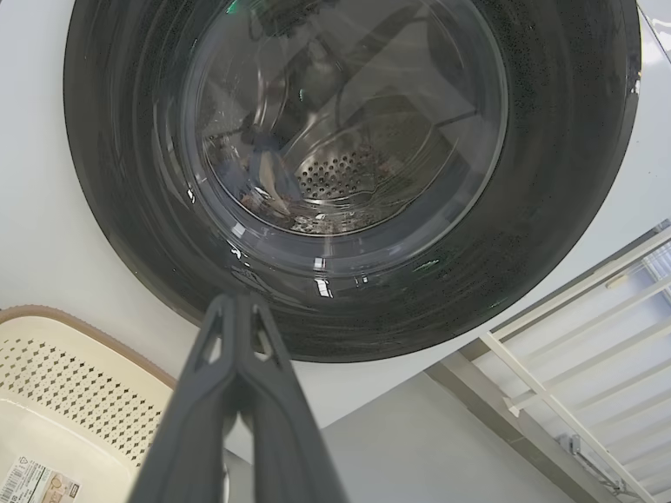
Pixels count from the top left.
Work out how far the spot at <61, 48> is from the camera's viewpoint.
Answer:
About 30.7 cm.
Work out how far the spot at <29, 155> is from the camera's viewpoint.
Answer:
About 35.4 cm.
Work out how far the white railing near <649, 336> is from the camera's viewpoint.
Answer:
About 127.7 cm.
